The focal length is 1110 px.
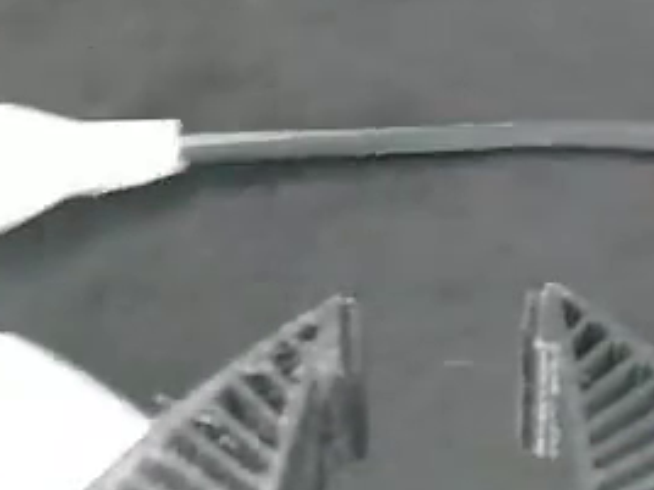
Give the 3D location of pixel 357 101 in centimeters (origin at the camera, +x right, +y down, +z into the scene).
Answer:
(0.5, -2.5, 19.4)

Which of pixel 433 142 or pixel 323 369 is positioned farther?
pixel 433 142

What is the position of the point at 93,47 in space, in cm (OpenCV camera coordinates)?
(-4.1, -3.5, 20.2)

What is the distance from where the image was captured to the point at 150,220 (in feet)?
0.634

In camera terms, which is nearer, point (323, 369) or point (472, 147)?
point (323, 369)

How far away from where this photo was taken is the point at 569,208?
0.610ft

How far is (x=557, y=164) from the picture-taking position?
0.188 metres

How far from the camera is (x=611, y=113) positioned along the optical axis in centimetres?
18.9

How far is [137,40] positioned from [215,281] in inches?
1.83

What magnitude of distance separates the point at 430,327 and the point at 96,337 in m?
0.055

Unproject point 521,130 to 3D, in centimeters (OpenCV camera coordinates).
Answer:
(3.4, -2.0, 19.0)

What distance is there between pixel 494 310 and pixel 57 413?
70 millimetres

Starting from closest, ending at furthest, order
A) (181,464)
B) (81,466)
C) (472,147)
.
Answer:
(181,464) < (81,466) < (472,147)

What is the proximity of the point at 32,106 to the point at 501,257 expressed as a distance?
0.086m

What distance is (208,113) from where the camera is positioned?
19.7cm

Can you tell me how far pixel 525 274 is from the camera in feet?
0.604

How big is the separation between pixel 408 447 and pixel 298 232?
1.59 inches

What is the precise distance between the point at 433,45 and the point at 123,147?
0.056 meters

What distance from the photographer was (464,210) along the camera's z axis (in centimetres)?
18.8

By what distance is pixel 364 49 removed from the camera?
196 mm

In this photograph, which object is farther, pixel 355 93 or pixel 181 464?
pixel 355 93

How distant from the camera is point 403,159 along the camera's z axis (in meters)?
0.191

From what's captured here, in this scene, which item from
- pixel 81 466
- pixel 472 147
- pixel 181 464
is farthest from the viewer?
pixel 472 147
